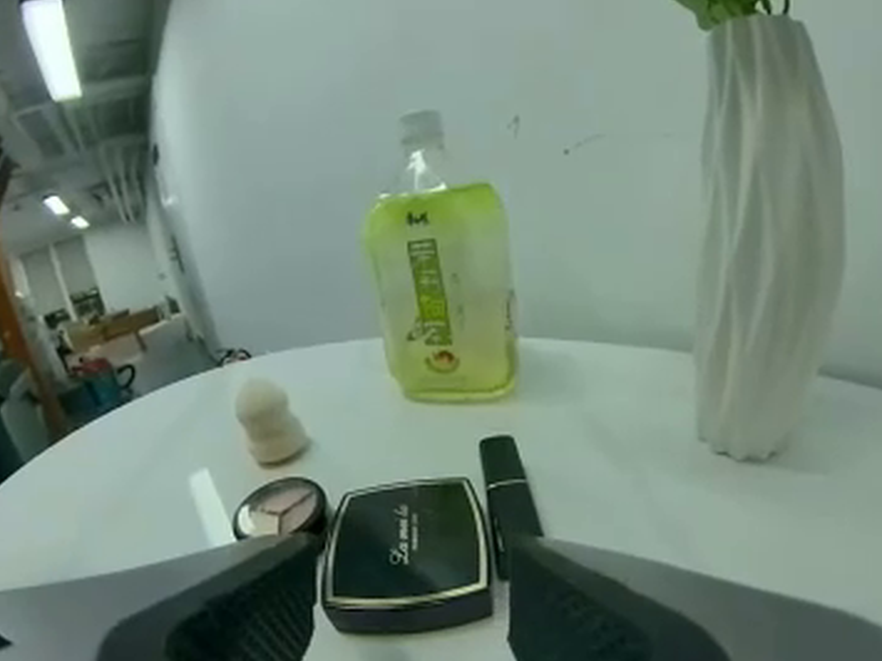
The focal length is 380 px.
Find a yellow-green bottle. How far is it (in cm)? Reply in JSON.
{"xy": [436, 239], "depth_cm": 23.0}
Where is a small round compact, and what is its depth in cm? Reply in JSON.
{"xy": [291, 505], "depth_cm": 18.2}
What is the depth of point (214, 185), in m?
1.35
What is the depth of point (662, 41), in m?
0.21
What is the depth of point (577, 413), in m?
0.24
